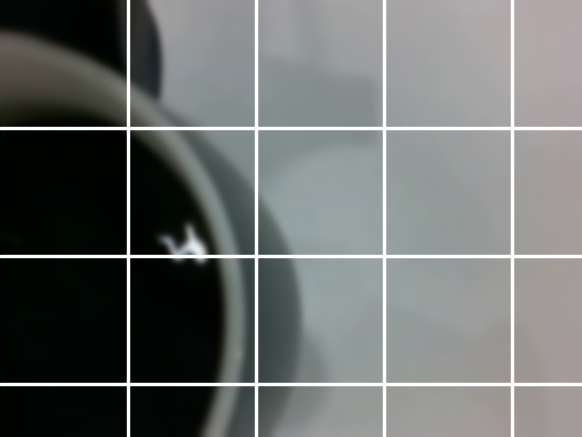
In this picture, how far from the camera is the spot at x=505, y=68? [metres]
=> 0.175
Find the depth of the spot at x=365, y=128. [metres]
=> 0.171
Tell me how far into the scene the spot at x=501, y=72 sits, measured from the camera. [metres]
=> 0.175
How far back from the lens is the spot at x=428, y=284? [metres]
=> 0.162
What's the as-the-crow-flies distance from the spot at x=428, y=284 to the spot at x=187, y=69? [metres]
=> 0.099
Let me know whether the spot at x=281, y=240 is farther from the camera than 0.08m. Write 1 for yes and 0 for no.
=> 1
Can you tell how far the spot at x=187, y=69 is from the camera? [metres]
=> 0.176
